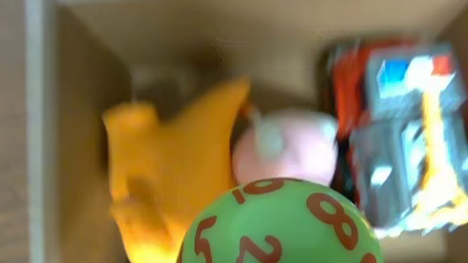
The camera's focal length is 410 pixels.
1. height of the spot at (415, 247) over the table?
Its height is 0.0 centimeters.
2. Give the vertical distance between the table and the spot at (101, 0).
It's 7.6 centimeters up.
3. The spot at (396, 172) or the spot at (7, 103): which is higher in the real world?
The spot at (396, 172) is higher.
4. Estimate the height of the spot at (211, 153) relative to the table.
Its height is 5.3 centimeters.
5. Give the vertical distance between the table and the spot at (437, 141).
Its height is 7.1 centimeters.
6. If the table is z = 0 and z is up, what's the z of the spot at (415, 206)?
It's 6.7 centimeters up.
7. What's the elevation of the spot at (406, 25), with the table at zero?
Its height is 3.7 centimeters.
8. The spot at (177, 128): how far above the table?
It's 5.1 centimeters up.
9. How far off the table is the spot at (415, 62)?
It's 6.6 centimeters up.
